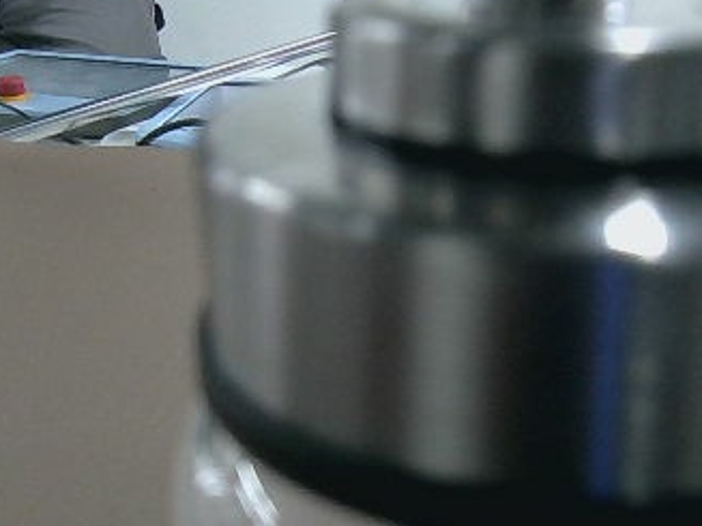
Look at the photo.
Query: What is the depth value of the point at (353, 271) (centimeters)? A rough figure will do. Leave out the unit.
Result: 28
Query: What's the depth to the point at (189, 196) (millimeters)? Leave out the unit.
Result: 551
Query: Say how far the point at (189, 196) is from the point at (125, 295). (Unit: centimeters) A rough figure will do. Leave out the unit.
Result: 12
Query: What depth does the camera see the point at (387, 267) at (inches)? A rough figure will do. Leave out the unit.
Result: 11
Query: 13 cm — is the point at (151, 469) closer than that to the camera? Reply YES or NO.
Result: NO
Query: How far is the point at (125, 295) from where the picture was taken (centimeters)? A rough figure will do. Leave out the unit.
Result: 44
